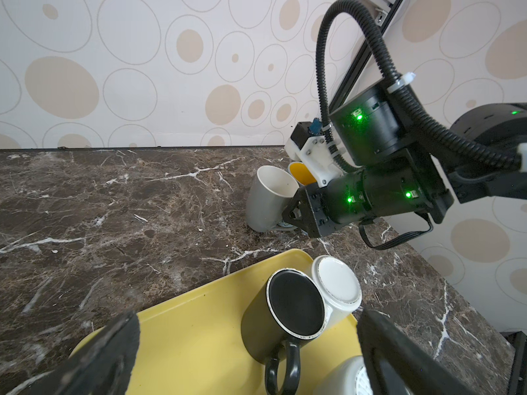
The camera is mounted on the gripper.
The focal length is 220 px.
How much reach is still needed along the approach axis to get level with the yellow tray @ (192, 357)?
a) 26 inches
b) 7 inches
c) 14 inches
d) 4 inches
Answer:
d
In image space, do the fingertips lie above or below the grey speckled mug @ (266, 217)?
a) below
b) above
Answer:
a
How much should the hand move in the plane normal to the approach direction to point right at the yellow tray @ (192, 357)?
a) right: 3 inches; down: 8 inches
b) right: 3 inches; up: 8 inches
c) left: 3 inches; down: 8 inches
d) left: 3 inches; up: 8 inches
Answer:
c
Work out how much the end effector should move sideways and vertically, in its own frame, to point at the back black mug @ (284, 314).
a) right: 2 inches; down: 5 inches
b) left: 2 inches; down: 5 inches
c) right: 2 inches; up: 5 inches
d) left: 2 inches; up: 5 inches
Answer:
a
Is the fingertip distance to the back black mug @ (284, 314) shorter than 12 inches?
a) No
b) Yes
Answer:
b
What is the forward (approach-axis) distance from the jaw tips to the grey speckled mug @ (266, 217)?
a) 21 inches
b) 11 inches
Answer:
b
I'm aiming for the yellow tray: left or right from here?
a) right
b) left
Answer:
b
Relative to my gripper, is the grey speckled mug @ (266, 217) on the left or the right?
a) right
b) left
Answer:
a
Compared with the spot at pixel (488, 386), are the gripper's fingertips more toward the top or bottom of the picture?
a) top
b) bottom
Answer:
a
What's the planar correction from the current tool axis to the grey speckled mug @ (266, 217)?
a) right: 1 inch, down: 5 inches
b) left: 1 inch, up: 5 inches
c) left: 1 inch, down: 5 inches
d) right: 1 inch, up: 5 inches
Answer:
a
